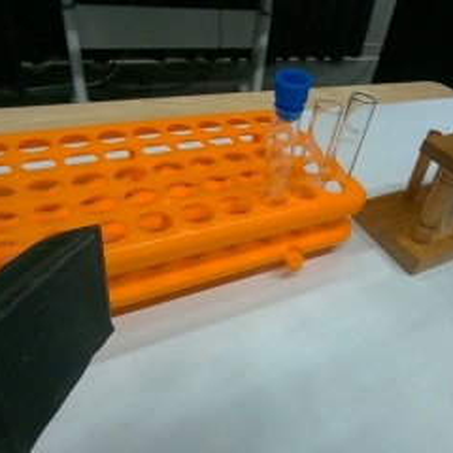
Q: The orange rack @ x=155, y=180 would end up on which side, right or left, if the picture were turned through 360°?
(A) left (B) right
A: (A) left
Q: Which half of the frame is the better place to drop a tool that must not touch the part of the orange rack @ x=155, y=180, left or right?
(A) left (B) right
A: (B) right
